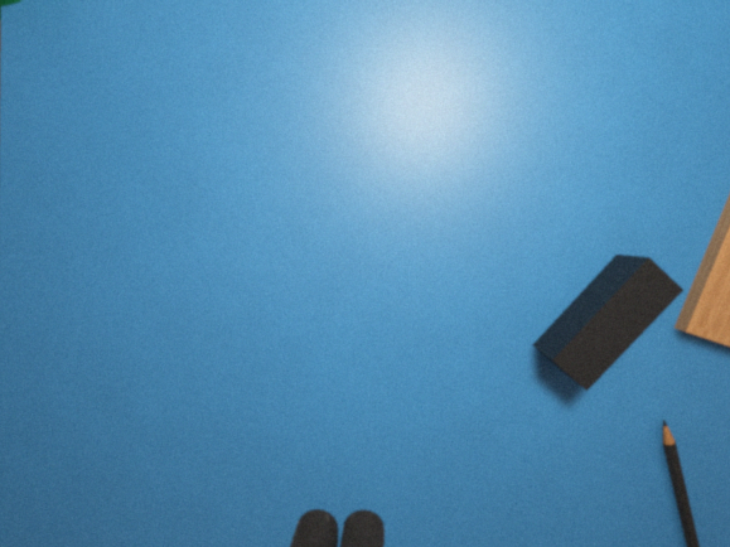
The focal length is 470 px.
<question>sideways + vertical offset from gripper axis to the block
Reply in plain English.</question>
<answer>Approximately 136 mm to the right and 13 mm up.</answer>
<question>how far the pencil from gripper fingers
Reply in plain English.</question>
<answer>326 mm.</answer>
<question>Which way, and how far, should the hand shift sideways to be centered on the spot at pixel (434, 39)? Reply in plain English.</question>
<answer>Looks like 36 mm to the right.</answer>
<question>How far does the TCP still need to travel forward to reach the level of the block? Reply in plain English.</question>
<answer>Approximately 178 mm.</answer>
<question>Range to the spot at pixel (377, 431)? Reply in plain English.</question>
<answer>The depth is 322 mm.</answer>
